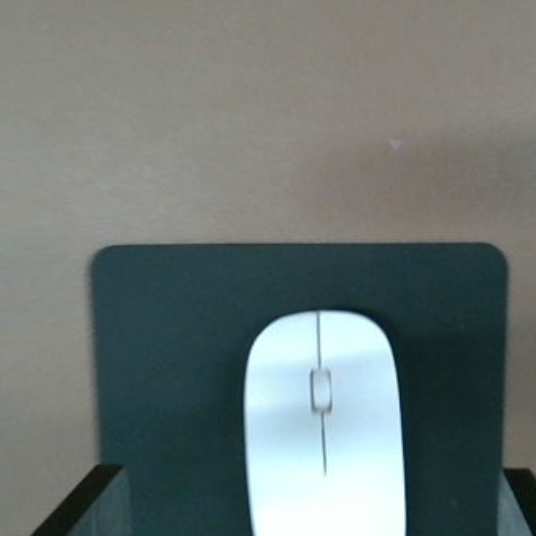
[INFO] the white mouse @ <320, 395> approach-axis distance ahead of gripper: 65 millimetres
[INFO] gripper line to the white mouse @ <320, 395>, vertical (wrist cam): up by 9 millimetres
